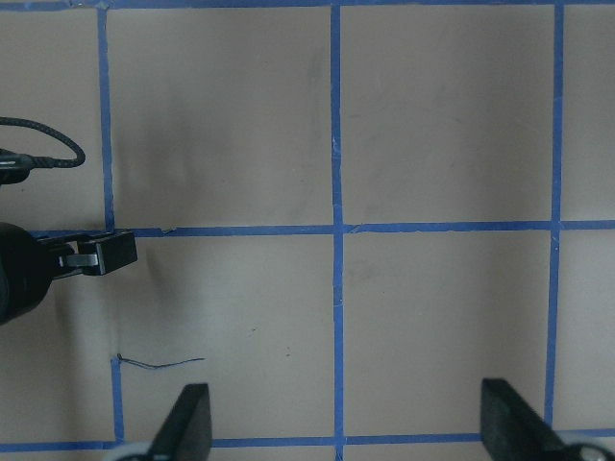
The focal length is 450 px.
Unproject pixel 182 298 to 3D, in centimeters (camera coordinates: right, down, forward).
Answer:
(-13.9, 7.4, 48.7)

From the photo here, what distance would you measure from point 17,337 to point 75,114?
9.91 inches

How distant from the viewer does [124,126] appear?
47.1 cm

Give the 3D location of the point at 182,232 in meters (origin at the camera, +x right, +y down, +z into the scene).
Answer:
(-0.137, 0.003, 0.481)

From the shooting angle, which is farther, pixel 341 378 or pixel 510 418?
pixel 341 378

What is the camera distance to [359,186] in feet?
1.57

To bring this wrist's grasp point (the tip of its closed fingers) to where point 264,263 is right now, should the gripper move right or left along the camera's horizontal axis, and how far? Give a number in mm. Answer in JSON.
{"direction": "left", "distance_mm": 60}

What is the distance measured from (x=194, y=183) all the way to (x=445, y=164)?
26.9 centimetres

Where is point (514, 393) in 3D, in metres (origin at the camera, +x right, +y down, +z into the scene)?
(0.061, 0.048, 0.132)

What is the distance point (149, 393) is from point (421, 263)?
0.33 metres

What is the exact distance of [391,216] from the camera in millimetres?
483

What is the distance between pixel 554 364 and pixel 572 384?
32mm

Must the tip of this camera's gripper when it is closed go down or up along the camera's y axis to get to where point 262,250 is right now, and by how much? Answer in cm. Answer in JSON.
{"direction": "up", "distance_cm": 3.6}

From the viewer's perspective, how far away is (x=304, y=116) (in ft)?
1.55

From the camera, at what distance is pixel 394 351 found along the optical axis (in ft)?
1.63

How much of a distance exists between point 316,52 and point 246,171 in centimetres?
14.4

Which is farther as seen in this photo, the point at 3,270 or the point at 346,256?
the point at 346,256

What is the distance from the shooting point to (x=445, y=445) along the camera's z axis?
50.6 cm

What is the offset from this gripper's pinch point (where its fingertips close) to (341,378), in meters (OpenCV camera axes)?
(0.024, 0.108, 0.337)

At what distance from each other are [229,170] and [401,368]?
288 millimetres

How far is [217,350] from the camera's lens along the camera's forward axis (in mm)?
493

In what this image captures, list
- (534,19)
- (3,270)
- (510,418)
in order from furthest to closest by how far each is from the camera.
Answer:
(534,19)
(3,270)
(510,418)

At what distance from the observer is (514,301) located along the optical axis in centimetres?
49.3

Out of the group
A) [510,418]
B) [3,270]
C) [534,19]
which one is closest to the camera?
[510,418]

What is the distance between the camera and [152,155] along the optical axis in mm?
474

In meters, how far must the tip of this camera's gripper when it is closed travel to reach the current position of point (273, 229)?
0.33

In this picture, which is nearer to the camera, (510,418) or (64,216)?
(510,418)
